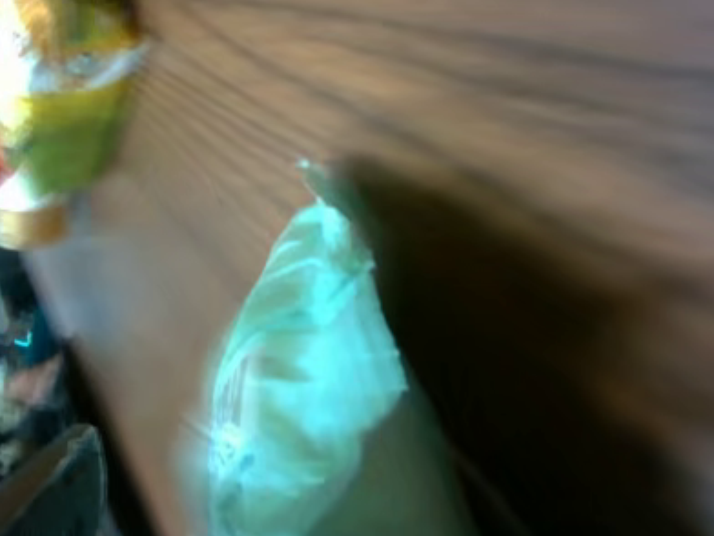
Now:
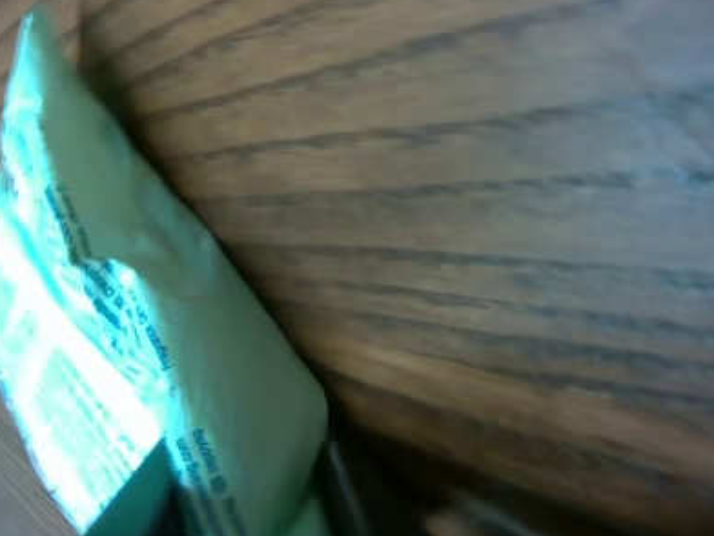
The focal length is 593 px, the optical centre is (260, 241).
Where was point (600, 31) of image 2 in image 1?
out of view
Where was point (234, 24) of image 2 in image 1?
out of view
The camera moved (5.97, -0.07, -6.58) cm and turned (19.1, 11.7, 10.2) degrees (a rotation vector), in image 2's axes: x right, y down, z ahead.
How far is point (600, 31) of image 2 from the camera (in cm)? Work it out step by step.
In image 1: out of view, so can't triangulate
Estimated depth ≈ 6.1 cm
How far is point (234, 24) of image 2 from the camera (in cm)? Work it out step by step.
In image 1: out of view, so can't triangulate
Estimated depth ≈ 9.9 cm
